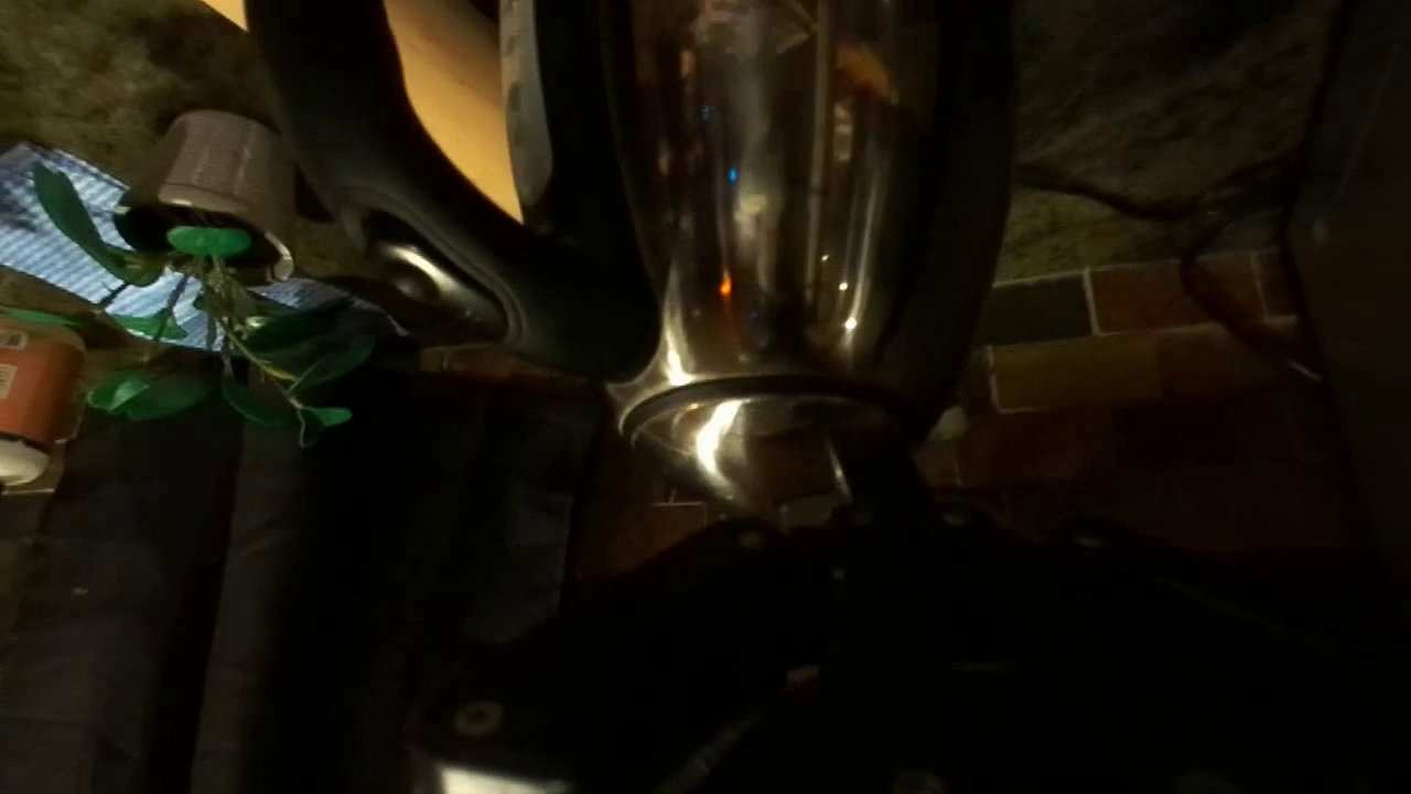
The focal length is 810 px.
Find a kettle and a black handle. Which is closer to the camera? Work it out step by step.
Kettle: at (742, 268), depth ~ 20.1 cm
Black handle: at (570, 293), depth ~ 17.9 cm
Compare the depths: 17.9 < 20.1
Closer: black handle
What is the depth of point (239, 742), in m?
0.511
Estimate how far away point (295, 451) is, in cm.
55.0
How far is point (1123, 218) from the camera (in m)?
0.507
